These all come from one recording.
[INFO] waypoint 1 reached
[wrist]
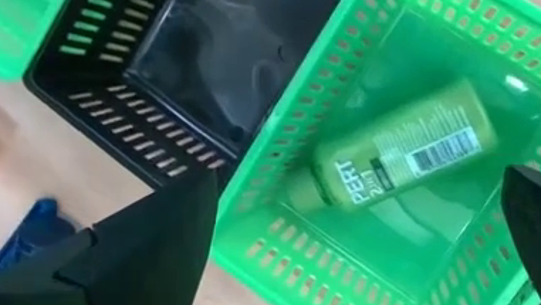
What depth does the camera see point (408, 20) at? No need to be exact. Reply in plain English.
Point (408, 20) sits about 21 centimetres away.

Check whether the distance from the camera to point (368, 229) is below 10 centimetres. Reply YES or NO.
NO.

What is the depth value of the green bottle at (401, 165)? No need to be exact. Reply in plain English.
20 centimetres from the camera.

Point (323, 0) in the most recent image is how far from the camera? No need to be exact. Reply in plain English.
23 centimetres or so.

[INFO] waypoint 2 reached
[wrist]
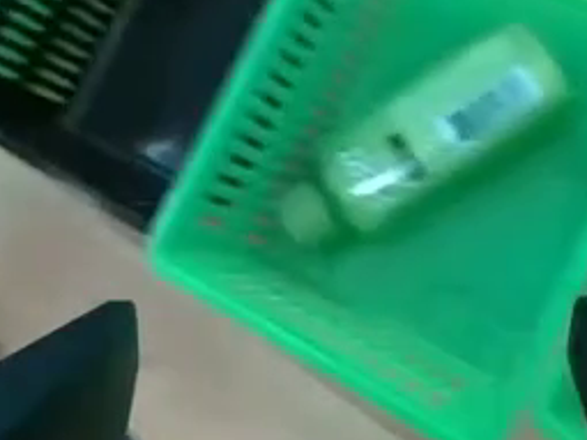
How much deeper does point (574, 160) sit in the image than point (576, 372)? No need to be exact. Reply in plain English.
It's 13 centimetres deeper.

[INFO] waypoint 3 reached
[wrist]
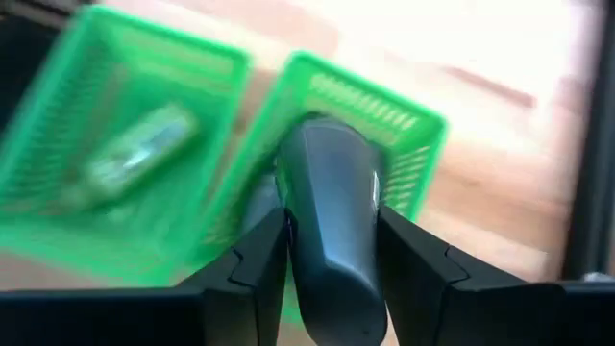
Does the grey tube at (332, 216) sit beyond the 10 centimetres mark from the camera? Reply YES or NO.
NO.

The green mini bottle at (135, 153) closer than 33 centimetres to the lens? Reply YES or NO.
YES.

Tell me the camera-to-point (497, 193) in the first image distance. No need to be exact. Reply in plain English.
21 centimetres.

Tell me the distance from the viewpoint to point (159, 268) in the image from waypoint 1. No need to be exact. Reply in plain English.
Approximately 8 centimetres.

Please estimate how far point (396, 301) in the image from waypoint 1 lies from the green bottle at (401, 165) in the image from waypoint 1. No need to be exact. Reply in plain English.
Estimated: 7 centimetres.

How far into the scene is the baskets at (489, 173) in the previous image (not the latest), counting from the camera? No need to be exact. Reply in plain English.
Close to 24 centimetres.

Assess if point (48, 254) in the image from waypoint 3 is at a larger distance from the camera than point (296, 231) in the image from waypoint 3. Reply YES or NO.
YES.

